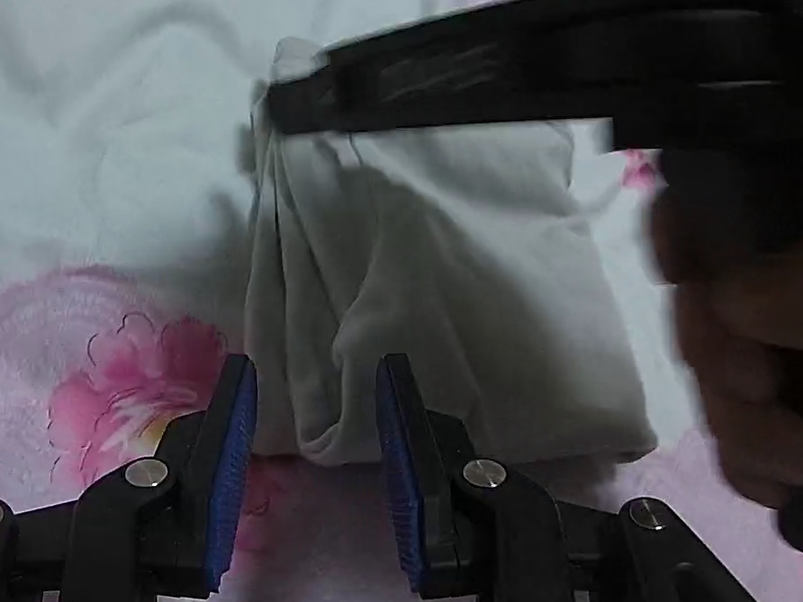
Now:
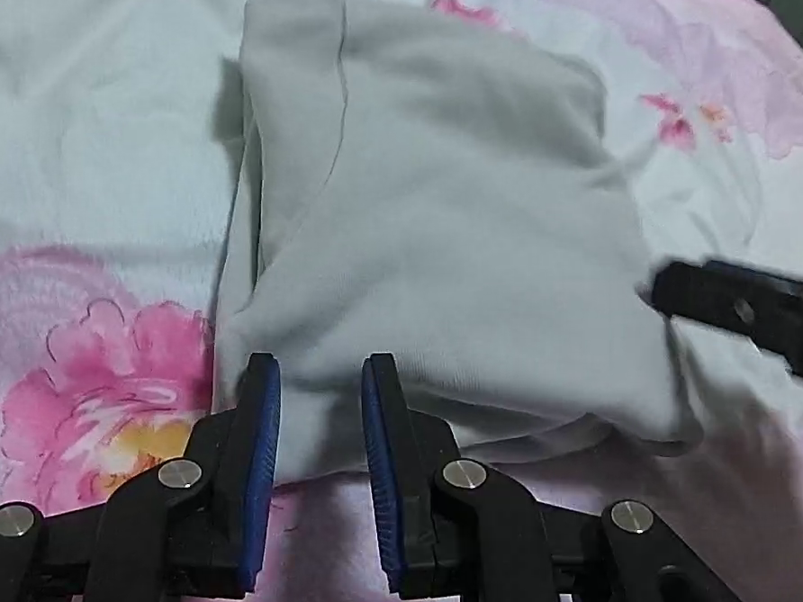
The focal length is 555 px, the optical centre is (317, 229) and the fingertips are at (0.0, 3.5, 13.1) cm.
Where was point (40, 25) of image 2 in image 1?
[73, 59]
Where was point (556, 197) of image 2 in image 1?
[530, 236]
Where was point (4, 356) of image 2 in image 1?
[50, 360]
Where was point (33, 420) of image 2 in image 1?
[75, 415]
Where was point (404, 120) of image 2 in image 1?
[402, 165]
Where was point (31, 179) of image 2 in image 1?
[71, 205]
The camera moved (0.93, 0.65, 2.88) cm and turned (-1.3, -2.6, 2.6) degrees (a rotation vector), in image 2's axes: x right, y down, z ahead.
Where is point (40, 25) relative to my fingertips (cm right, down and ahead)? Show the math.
In image 1: (73, 59)
Lens distortion: too large to triangulate
Depth ≈ 17.9 cm
Right of the camera ≈ -10.4 cm
Down from the camera ≈ -7.7 cm
Offset = (right, down, depth) − fingertips = (-10.4, -7.7, 17.9) − (0.0, 3.5, 13.1) = (-10.4, -11.2, 4.8) cm
Between the fingers? no
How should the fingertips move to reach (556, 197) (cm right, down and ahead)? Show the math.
In image 1: (530, 236)
Lens distortion: too large to triangulate
Depth ≈ 18.1 cm
Right of the camera ≈ 8.4 cm
Down from the camera ≈ -1.1 cm
Offset = (right, down, depth) − fingertips = (8.4, -1.1, 18.1) − (0.0, 3.5, 13.1) = (8.4, -4.6, 5.0) cm
Between the fingers? no
